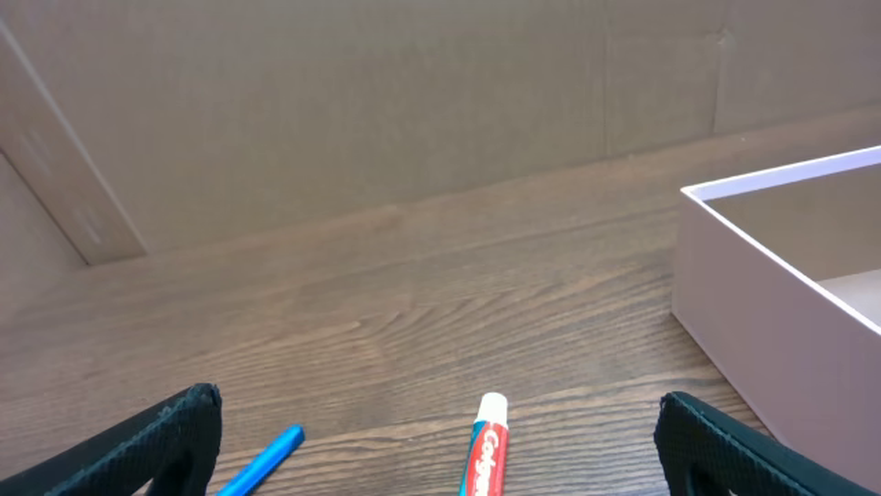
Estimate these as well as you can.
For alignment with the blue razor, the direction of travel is left.
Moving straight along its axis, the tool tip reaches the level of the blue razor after 4.8 in.
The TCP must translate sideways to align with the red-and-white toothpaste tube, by 0.9 in to the right.
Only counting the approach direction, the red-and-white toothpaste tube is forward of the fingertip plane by 4.1 in.
